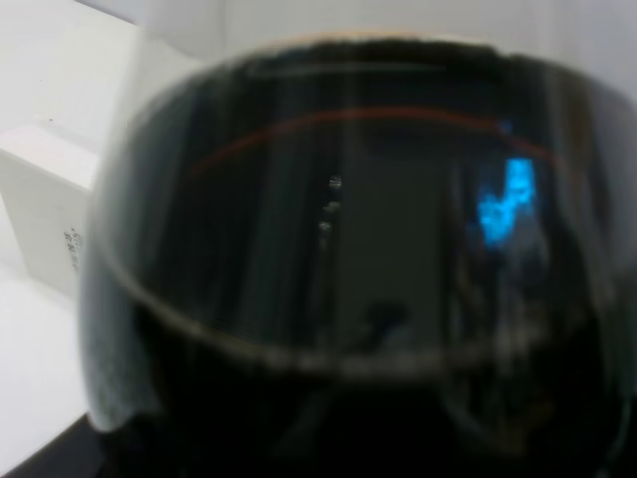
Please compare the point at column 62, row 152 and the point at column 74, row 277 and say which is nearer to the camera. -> The point at column 62, row 152
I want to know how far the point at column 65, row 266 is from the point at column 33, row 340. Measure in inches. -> 1.3 inches
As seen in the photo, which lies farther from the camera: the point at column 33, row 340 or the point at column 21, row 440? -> The point at column 33, row 340
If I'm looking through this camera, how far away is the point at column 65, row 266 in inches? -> 9.8 inches
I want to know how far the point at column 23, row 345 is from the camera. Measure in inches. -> 9.8 inches
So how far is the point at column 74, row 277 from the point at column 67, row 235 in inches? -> 1.1 inches
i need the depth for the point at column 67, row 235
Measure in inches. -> 9.1 inches
